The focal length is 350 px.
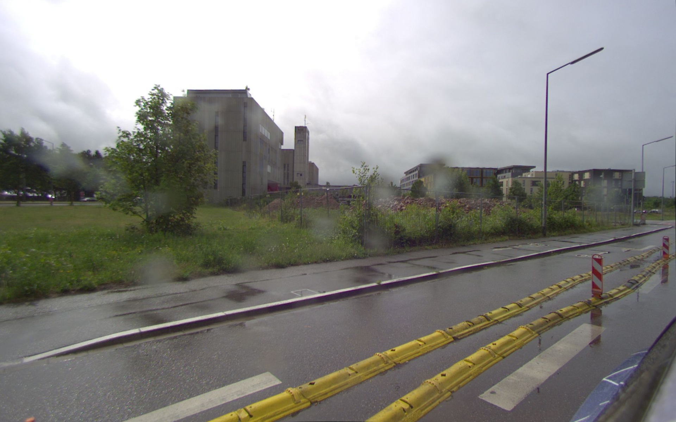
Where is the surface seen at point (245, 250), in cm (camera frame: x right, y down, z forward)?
(-219, 106, 875)

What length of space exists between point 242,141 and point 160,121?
216 feet

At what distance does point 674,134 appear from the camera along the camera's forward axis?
35.3m

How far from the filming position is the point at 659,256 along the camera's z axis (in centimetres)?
1133

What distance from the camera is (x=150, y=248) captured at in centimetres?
918

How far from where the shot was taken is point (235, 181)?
77089 millimetres

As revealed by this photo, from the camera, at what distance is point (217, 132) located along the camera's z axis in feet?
253

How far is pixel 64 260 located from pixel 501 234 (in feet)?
52.3

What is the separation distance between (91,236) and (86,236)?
463mm

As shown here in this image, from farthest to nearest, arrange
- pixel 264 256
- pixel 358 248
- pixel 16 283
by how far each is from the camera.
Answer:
pixel 358 248
pixel 264 256
pixel 16 283

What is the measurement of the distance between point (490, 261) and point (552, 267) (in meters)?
1.47

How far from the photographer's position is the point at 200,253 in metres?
7.86

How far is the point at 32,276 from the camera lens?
5.21 meters

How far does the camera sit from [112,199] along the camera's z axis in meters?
12.2

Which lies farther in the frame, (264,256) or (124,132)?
(124,132)

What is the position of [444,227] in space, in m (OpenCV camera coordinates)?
(4.15, 0.73, 13.10)

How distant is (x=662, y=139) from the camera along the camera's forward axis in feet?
118

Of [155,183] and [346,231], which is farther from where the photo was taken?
[155,183]

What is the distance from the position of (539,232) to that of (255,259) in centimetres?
1667

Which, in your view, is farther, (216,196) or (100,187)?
(216,196)

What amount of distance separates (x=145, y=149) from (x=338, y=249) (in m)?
8.05

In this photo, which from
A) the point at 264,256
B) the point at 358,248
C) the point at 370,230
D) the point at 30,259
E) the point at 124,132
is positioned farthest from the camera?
the point at 124,132

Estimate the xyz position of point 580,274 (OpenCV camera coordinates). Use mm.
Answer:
(5462, 1431, 7717)
